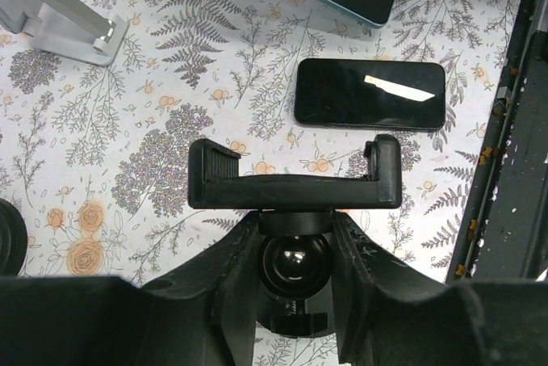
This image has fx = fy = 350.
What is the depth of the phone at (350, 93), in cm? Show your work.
True span ≈ 14.7 cm
Edge pixels: (295, 91), (444, 97)
Apparent span = √((444 − 295)² + (97 − 91)²) = 149 px
Depth = focal length × true span / apparent span = 350 × 14.7 / 149 = 34.5 cm
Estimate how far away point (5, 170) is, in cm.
37.2
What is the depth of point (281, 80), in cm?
36.4
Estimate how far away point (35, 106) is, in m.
0.385
